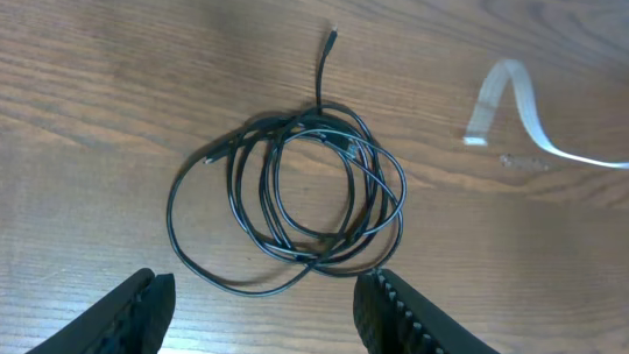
Where is the black coil at (313, 126) left-right relative to the gripper fingers, and how far? Use a full sentence. -> The lateral shift required before the jaws line up with the black coil at (313, 126) is 4.9 centimeters right.
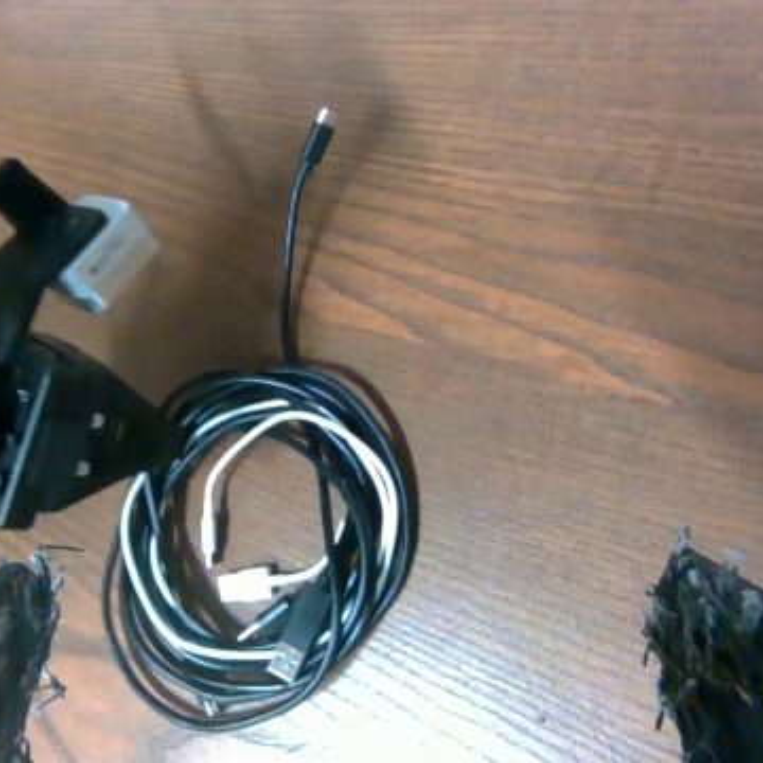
Where is the white plug at (96, 276) left-right relative to the gripper fingers, and how far? Use a full sentence. -> The lateral shift required before the jaws line up with the white plug at (96, 276) is 9.5 centimeters left.
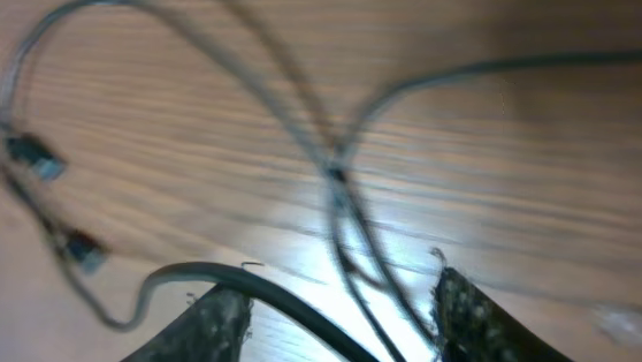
Where is the black plug at (28, 150) left-right relative to the gripper fingers, and how far? Use a full sentence. -> The lateral shift required before the jaws line up with the black plug at (28, 150) is 21.8 centimeters left.
